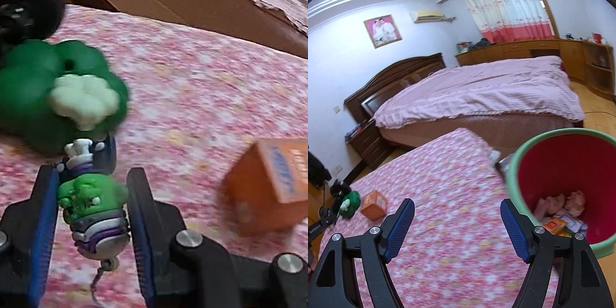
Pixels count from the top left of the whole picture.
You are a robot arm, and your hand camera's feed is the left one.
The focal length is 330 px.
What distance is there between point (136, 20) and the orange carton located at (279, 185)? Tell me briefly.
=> Around 21.0 cm.
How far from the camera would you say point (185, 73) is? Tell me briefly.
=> Roughly 27.3 cm.
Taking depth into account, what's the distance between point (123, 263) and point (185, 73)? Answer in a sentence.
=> I'd say 16.7 cm.
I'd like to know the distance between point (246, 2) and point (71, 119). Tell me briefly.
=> Somewhere around 70.4 cm.
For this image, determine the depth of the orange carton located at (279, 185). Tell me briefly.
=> About 17.4 cm from the camera.
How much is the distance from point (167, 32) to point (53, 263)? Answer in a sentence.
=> I'd say 23.2 cm.
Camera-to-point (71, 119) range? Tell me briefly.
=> Estimated at 17.9 cm.
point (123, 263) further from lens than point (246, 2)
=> No
